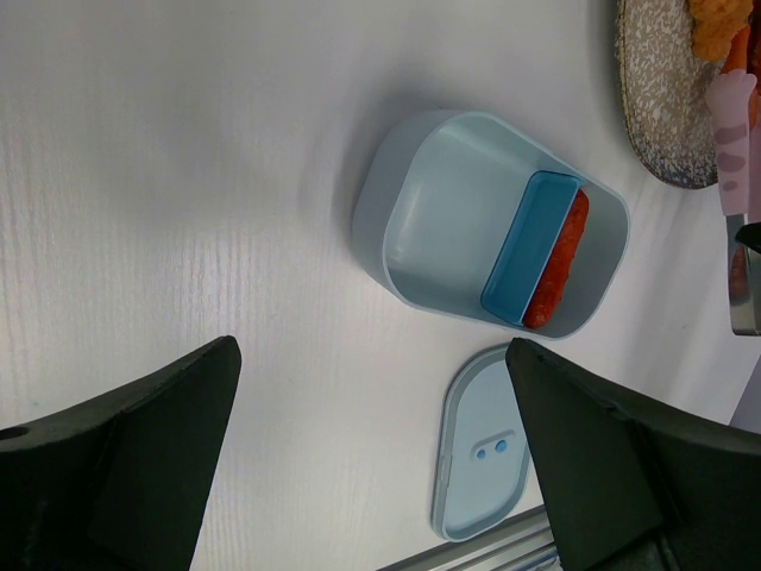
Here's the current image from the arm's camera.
> If only the lid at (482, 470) can be moved, which way, right or left, should it go in the camera image to line up with the gripper?
left
> Annotating this image, I draw a line starting at the gripper and ending at the lid. Does it head left or right?
right
